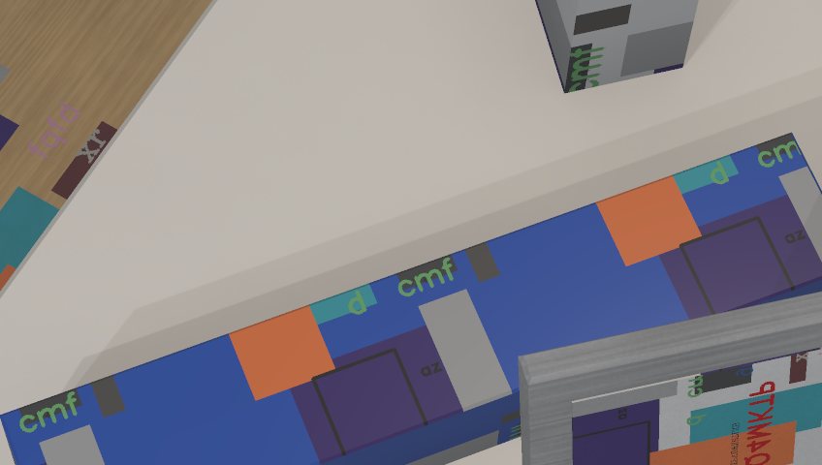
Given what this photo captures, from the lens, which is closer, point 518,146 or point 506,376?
point 506,376

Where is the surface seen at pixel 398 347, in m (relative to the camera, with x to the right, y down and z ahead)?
(-0.003, 0.030, 0.725)

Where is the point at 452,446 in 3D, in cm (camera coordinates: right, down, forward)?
(1.1, 5.7, 73.9)

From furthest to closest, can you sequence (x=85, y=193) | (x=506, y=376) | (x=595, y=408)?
(x=85, y=193), (x=506, y=376), (x=595, y=408)

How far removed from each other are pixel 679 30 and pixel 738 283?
3.37 inches

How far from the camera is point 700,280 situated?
73.5cm

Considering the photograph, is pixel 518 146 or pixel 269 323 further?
pixel 518 146

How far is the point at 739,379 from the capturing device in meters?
0.57

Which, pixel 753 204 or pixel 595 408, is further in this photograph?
pixel 753 204

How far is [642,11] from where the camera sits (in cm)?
76.5

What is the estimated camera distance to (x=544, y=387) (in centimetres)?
55.8

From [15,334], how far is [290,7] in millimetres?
128

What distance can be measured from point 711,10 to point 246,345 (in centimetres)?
18.5

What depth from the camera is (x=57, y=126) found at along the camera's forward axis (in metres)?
1.85

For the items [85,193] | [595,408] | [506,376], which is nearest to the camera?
[595,408]

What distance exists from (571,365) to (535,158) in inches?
9.39

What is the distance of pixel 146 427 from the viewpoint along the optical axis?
71.4cm

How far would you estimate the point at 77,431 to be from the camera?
28.07 inches

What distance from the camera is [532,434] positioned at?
0.57 metres

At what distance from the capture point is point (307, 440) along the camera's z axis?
2.341ft

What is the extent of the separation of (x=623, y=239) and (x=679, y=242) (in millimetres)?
15

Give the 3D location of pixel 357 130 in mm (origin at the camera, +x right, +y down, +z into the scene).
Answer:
(-15, -29, 794)
